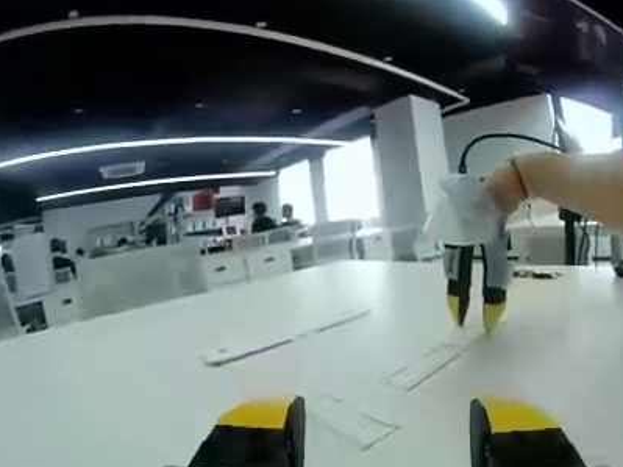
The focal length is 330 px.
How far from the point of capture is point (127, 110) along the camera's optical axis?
11.516 feet

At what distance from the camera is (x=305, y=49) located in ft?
10.056

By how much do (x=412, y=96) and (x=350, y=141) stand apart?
1.563 m

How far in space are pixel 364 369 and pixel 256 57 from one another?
347.6cm

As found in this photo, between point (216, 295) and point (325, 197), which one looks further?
point (325, 197)

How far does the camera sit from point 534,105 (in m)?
3.571

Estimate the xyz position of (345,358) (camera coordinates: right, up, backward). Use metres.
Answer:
(0.039, -0.155, -0.390)

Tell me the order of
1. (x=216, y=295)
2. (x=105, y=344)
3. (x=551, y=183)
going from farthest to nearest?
(x=216, y=295) > (x=105, y=344) > (x=551, y=183)

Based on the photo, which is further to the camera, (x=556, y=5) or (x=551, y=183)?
(x=556, y=5)

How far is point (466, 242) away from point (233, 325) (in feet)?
1.523

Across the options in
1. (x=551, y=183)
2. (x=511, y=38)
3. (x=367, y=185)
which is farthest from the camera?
(x=367, y=185)

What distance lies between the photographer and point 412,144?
3.858 m

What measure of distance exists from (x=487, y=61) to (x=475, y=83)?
0.579 metres

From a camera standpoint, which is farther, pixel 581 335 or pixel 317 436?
pixel 581 335

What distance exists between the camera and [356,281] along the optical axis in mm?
882

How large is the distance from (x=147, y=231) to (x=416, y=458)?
6.380 m

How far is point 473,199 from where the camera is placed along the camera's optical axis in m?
0.298

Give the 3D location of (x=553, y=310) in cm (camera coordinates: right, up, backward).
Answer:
(37.0, -11.5, -40.0)

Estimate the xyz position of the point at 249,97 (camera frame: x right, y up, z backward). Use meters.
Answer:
(-0.867, 1.742, -3.981)

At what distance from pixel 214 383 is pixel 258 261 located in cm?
222.1

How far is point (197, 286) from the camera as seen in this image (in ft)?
3.507

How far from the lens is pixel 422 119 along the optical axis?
3.896 meters

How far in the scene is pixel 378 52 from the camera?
3.152m
